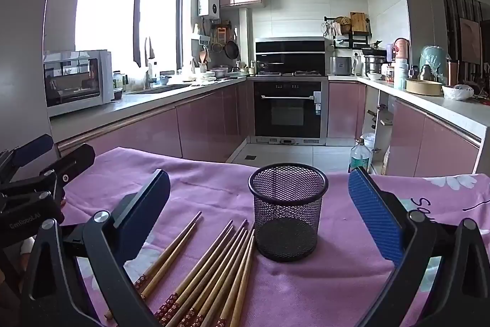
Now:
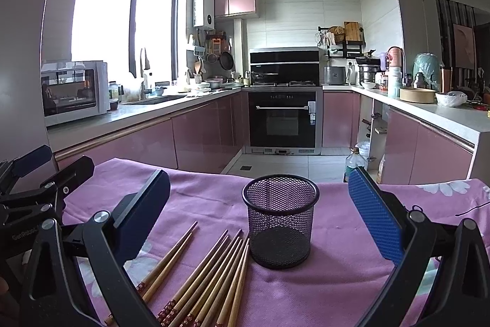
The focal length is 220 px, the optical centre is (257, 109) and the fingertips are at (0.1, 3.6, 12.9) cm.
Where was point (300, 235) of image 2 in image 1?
[308, 227]
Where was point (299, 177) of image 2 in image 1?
[307, 166]
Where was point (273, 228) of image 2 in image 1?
[279, 219]
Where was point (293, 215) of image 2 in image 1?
[300, 205]
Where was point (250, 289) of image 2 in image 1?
[255, 282]
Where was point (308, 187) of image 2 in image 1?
[316, 176]
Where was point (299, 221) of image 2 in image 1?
[307, 211]
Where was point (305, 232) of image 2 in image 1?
[313, 224]
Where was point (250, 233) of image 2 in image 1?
[255, 224]
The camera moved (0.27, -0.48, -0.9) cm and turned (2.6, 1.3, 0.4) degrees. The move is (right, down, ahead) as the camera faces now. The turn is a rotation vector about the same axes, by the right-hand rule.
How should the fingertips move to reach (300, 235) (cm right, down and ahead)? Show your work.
Match in image 1: (308, 227)
Lens distortion: too large to triangulate
Estimated depth: about 20.7 cm
Right of the camera: about 4.7 cm
Down from the camera: about 13.7 cm
From the fingertips = (right, down, depth) - fingertips = (4.7, 13.7, 20.7) - (0.1, 3.6, 12.9) = (4.6, 10.1, 7.8) cm
Would the fingertips close on that exact spot? no
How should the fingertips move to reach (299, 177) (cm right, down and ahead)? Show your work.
Match in image 1: (307, 166)
Lens distortion: small
Without the rotation = (307, 166) rotated by (-2.6, -1.3, -0.4) degrees = (303, 176)
Disparity in x = 303 - 299 = 4 px, too small to triangulate
Estimated depth: about 25.5 cm
Right of the camera: about 5.1 cm
Down from the camera: about 8.3 cm
From the fingertips = (right, down, depth) - fingertips = (5.1, 8.3, 25.5) - (0.1, 3.6, 12.9) = (5.0, 4.7, 12.6) cm
Would the fingertips close on that exact spot? no
